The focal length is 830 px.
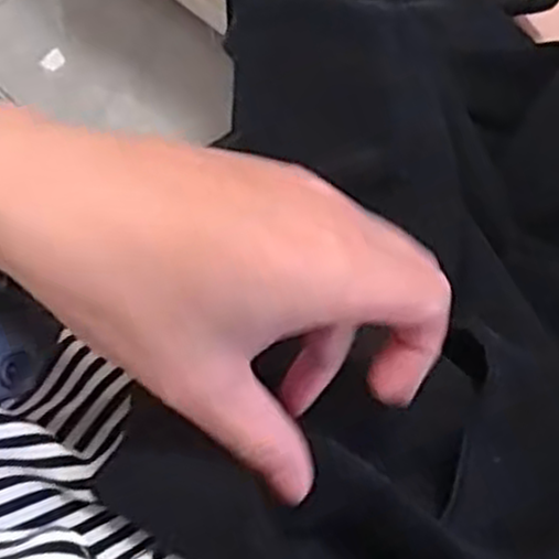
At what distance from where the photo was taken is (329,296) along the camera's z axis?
233 millimetres

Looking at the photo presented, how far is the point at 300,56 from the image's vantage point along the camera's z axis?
55.3 centimetres

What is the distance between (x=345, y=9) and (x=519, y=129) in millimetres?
147

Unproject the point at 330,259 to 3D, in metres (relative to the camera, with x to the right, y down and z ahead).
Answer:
(0.015, -0.006, 0.232)

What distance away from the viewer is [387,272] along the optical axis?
0.790 ft

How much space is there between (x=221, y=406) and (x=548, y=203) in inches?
13.40

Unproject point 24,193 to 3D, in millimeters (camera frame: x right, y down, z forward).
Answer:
(-67, -23, 230)

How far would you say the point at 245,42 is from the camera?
1.895 feet

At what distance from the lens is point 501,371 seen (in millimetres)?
364

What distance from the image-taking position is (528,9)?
654mm

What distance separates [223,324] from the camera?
231 mm

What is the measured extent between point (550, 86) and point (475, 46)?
0.207ft

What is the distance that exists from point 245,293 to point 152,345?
0.03 m

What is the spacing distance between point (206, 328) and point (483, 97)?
15.72 inches

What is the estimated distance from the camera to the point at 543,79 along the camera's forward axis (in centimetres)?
55.9

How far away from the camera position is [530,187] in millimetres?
528

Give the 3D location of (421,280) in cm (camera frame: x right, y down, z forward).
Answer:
(4.4, 0.0, 25.2)
